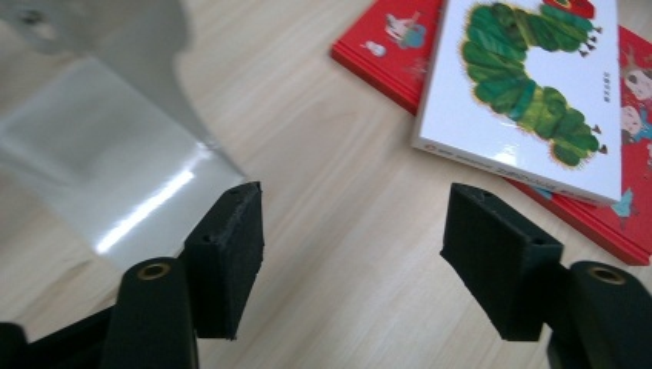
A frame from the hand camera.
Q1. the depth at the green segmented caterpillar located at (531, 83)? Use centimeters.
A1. 21.9

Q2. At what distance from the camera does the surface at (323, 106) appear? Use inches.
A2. 8.9

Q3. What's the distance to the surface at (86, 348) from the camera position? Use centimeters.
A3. 6.1

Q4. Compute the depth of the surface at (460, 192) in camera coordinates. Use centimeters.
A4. 9.5

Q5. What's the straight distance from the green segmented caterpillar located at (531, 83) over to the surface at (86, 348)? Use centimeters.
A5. 25.9

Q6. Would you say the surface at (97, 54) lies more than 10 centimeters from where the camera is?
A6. yep

